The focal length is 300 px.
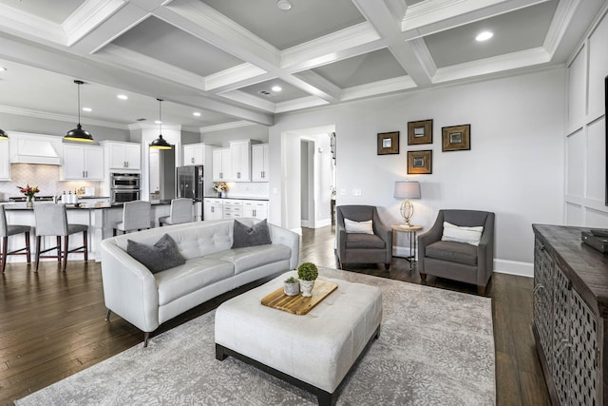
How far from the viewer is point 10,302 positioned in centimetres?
325

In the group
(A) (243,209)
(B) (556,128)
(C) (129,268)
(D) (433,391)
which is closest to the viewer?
(D) (433,391)

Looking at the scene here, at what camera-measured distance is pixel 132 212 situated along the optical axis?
4988 mm

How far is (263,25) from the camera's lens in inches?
125

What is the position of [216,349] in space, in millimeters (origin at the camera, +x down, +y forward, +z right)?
(1079, 2215, -648)

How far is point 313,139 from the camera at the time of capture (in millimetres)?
8320

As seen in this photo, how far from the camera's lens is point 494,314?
3.00 meters

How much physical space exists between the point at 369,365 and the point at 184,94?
4617 mm

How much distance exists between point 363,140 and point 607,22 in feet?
10.9

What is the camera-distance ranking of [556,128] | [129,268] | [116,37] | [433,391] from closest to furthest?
[433,391]
[129,268]
[116,37]
[556,128]

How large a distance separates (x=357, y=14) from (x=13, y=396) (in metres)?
4.04

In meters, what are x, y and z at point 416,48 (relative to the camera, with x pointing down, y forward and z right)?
(-1.81, 3.51, 1.31)

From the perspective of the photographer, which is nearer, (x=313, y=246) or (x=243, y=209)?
(x=313, y=246)

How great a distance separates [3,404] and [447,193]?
5.17 metres

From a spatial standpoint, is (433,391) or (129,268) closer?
(433,391)

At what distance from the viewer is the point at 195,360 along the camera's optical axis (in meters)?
2.21

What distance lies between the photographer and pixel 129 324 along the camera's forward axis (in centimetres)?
280

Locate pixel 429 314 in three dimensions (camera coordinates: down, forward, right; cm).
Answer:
(110, 297, 124)

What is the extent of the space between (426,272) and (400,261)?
41.4 inches

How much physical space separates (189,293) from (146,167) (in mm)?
6743

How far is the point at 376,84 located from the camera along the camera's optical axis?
498 centimetres

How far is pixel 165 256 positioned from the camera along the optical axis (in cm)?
296

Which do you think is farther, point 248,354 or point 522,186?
point 522,186
